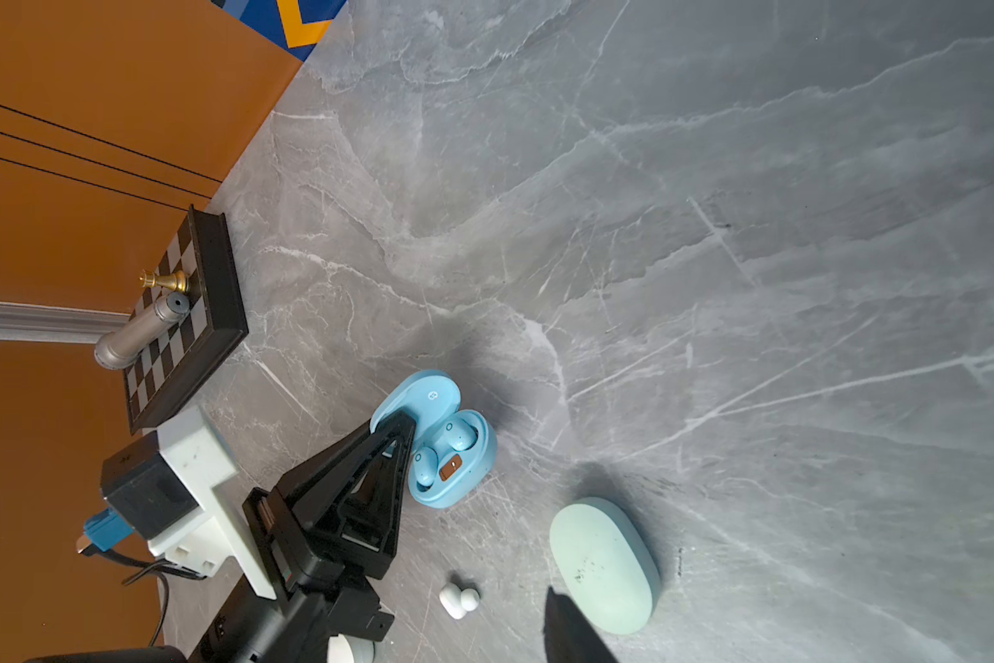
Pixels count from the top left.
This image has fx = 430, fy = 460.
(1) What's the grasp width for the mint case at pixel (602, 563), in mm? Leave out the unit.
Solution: 43
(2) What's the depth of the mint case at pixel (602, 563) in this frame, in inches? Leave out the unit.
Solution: 8.1
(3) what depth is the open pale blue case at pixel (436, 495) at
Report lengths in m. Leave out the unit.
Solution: 0.237
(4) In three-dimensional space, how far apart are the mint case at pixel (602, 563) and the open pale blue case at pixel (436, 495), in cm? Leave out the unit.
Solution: 8.9
